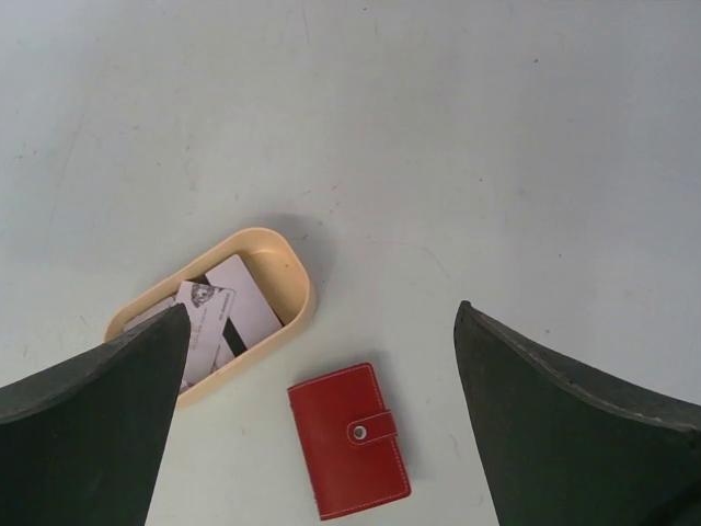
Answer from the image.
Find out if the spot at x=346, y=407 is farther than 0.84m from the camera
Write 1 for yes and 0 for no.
0

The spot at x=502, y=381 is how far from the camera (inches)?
That's 4.4in.

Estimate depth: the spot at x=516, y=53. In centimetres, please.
Its depth is about 50.1cm.

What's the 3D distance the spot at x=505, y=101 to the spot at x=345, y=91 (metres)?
0.165m

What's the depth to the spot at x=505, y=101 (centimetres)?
The depth is 48.2cm.

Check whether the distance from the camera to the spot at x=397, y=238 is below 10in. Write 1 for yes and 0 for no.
0

